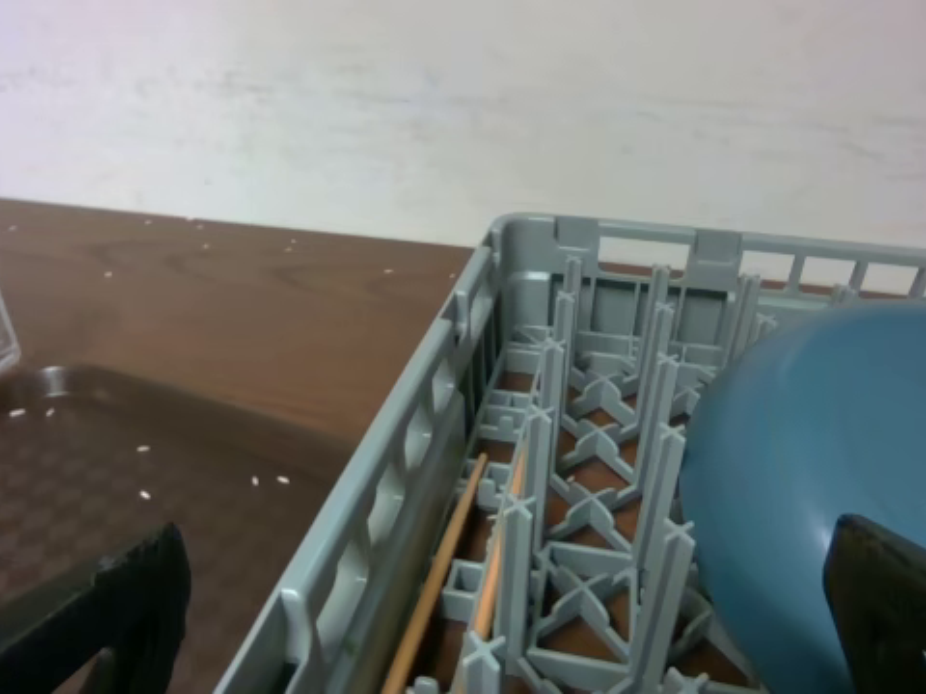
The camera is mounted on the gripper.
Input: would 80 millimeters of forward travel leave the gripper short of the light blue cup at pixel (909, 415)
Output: yes
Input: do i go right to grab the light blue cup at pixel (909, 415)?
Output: yes
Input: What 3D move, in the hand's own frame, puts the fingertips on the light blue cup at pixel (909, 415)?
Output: 141 millimeters right; 42 millimeters down; 117 millimeters forward
